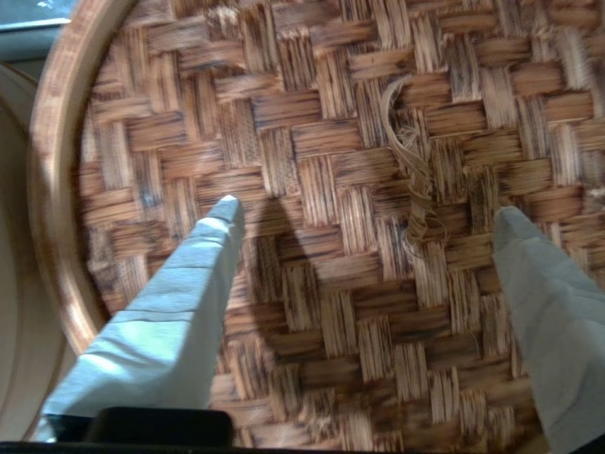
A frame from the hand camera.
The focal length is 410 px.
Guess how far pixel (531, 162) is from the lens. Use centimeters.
15.8
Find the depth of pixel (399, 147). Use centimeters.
15.7
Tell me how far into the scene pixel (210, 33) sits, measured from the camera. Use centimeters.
16.0
